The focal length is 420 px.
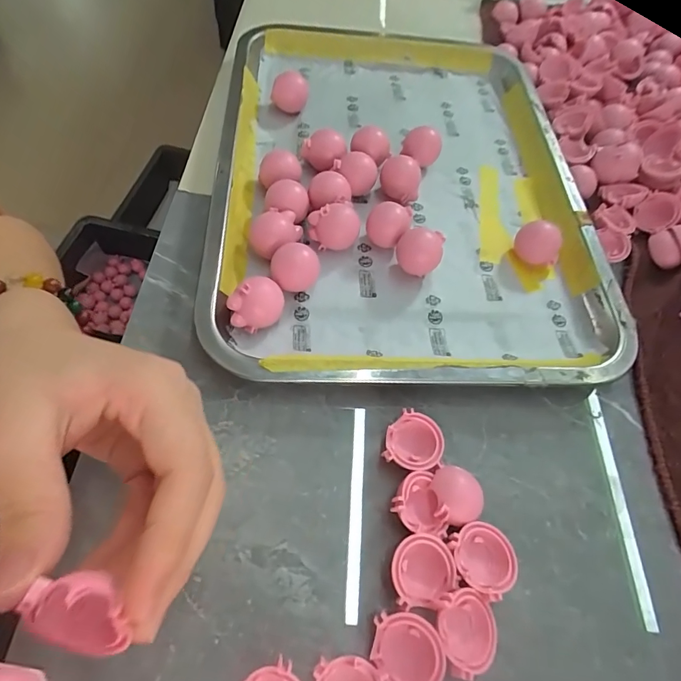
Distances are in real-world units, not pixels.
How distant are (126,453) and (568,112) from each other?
1.419ft

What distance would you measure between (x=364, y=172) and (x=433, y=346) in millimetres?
133

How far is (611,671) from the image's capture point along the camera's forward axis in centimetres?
18.9

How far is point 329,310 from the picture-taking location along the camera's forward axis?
26.5cm

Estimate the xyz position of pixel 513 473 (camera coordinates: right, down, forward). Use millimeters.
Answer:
(94, 72, 229)

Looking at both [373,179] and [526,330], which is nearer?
[526,330]

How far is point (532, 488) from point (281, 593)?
0.139 metres

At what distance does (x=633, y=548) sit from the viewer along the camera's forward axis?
218mm

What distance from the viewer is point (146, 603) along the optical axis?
11.7 cm

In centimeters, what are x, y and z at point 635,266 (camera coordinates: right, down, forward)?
(21.4, -5.3, 30.6)

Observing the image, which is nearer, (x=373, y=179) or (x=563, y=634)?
(x=563, y=634)

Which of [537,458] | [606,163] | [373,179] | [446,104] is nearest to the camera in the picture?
[537,458]

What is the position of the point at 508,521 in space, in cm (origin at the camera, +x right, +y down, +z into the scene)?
(8.6, 9.3, 21.7)

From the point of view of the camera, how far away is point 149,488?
6.92 inches

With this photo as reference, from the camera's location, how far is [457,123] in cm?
38.2

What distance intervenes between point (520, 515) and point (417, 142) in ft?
0.910

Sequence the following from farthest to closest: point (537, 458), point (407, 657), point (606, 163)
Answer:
1. point (606, 163)
2. point (537, 458)
3. point (407, 657)

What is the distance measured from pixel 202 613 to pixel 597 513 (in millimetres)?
202

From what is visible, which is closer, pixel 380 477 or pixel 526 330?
pixel 380 477

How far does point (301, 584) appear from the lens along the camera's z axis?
194 mm

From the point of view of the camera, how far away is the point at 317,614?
18.9cm

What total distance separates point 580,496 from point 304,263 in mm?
202

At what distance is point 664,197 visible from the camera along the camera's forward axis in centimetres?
32.0
